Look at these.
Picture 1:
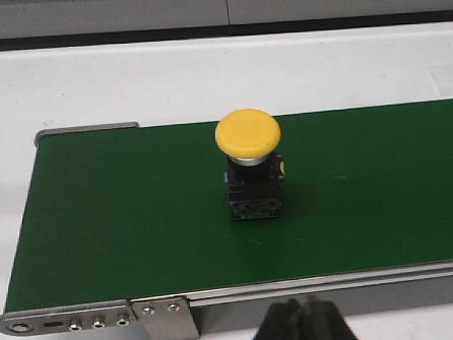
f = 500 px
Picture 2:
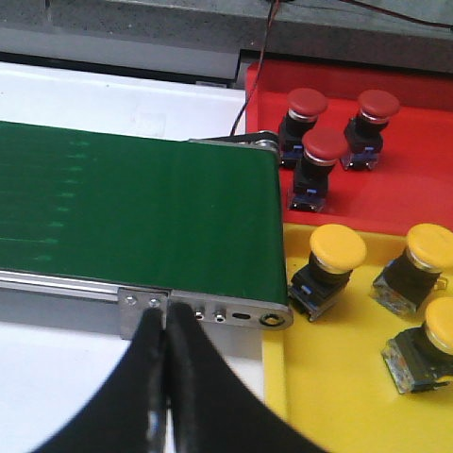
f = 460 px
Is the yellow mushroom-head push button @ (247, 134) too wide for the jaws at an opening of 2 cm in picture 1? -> Yes
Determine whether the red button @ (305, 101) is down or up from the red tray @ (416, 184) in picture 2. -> Up
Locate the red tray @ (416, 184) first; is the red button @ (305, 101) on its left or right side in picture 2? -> Left
